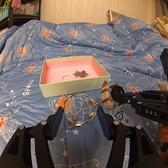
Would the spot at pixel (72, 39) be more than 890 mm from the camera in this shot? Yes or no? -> no
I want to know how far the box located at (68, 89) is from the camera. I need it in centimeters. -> 20.9 cm
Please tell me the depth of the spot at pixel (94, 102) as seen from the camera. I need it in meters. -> 0.207 m
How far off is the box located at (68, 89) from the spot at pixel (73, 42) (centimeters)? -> 41.4 cm
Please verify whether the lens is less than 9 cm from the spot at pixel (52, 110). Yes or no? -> no
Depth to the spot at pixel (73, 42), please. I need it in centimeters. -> 49.3 cm
